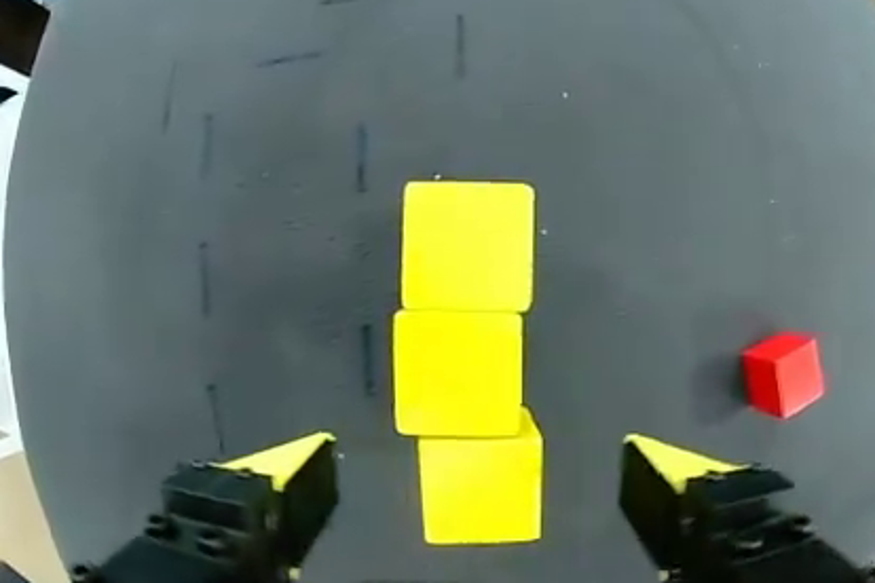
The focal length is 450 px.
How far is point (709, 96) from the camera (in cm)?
19.4
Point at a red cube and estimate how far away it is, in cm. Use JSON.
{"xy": [783, 368], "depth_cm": 16.2}
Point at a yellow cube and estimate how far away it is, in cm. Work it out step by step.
Pixel: (468, 231)
Edges: (402, 247), (531, 247)
Size in the image = 531 - 402 = 129 px
Physical size: about 3.0 cm
Distance from the camera = focal length * physical size / size in the image = 450 * 3.0 / 129 = 10.5 cm
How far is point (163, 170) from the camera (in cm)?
19.0
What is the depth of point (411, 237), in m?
0.103
